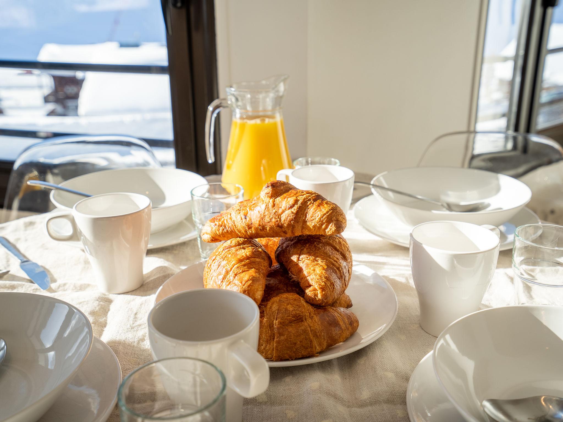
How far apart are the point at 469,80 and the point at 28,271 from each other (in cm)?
157

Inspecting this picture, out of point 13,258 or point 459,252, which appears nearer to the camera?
point 459,252

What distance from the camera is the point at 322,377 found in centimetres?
44

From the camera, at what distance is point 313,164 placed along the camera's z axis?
0.79 metres

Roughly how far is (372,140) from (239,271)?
133 centimetres

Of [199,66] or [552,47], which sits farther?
[552,47]

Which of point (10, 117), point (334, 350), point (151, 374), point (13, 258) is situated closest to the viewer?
point (151, 374)

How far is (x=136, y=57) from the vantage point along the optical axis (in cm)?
166

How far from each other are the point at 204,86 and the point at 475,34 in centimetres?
96

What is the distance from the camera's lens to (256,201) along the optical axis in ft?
1.80

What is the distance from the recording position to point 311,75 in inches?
63.2

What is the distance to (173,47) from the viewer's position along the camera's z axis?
1.43 m

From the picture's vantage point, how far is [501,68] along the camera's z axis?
207 centimetres

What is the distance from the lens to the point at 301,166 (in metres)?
0.80

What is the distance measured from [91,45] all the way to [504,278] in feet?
5.37

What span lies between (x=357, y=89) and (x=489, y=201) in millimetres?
911

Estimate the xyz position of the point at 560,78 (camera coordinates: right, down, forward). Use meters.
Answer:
(1.47, -0.70, 2.46)

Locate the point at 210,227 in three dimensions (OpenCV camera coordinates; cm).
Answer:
(-9, 2, 57)

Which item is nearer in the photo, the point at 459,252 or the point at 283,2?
the point at 459,252

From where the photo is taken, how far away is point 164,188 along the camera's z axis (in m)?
0.88

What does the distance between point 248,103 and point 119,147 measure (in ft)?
1.89

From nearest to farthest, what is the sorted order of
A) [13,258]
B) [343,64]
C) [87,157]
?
1. [13,258]
2. [87,157]
3. [343,64]

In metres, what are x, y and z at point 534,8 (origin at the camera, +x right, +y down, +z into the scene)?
(1.10, -0.88, 2.04)
